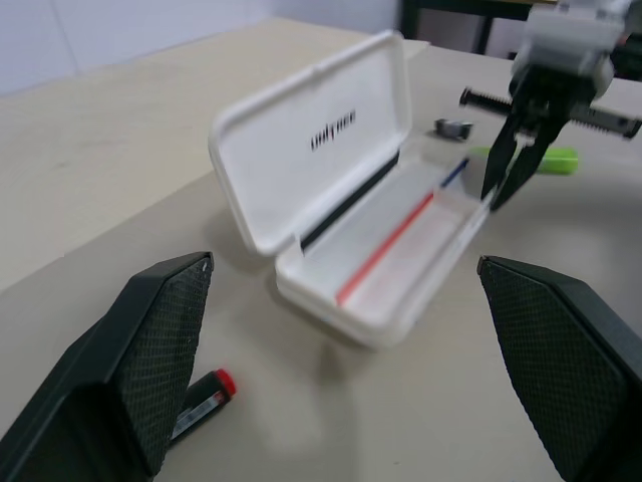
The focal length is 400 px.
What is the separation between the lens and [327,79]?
0.805ft

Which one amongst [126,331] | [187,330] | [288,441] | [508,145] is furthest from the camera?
[508,145]

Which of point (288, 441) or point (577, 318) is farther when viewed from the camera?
point (288, 441)

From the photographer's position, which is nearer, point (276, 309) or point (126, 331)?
point (126, 331)

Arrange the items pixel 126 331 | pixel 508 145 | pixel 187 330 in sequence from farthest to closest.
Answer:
pixel 508 145 → pixel 187 330 → pixel 126 331

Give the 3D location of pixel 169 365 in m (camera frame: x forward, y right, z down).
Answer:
(0.073, -0.028, 0.023)

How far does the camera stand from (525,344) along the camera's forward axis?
81mm

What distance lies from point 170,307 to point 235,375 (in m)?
0.159

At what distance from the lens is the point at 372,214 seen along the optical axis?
0.993 ft

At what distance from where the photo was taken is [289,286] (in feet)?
0.796

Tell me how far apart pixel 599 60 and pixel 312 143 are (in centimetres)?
18.8

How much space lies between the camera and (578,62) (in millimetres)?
249

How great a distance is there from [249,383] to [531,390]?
0.166 meters

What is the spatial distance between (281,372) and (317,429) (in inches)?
1.46

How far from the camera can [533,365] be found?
0.256 ft

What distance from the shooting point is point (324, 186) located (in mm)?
273

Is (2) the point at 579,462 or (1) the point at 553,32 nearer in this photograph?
(2) the point at 579,462

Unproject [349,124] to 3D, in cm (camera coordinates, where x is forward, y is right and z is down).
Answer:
(27.9, 2.1, -8.3)

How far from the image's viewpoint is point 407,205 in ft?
1.031

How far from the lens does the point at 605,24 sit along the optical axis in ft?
0.760

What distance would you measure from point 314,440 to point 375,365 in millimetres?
52

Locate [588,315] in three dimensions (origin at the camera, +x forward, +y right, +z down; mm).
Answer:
(66, 45, 12)

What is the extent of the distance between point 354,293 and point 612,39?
0.713 feet
